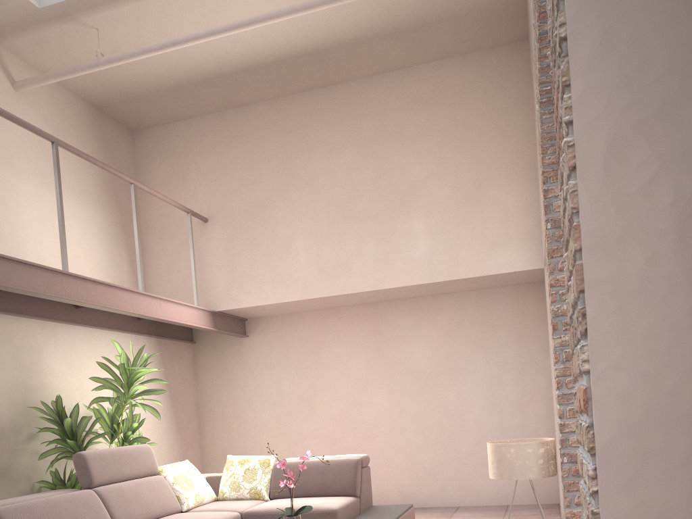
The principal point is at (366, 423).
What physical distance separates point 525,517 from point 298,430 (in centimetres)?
271

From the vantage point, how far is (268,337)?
275 inches

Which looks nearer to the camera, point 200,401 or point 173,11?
point 173,11

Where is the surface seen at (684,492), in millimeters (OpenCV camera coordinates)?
(571, 125, 1100)

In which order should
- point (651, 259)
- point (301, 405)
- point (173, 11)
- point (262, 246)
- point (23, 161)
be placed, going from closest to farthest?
point (651, 259), point (173, 11), point (23, 161), point (262, 246), point (301, 405)

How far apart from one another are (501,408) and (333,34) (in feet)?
12.2

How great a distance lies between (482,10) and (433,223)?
1696 mm

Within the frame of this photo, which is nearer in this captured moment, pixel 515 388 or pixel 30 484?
pixel 30 484

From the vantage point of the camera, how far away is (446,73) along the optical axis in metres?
5.65

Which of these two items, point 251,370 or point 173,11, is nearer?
point 173,11

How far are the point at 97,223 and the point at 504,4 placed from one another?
13.5ft

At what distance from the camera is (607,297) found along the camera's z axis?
1.12 metres

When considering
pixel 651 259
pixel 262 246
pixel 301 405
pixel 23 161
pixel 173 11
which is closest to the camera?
pixel 651 259

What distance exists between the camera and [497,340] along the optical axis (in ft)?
20.6

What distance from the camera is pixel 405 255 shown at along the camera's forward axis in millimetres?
5820

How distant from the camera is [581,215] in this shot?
1130 mm

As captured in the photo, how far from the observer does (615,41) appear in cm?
110

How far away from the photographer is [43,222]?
5290 mm

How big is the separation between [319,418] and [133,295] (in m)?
2.46

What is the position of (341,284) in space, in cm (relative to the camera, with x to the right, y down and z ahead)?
(-25, -136, 601)

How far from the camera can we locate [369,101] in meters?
5.86

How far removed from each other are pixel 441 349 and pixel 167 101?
366cm

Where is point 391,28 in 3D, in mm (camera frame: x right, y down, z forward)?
(208, -3307, 5127)
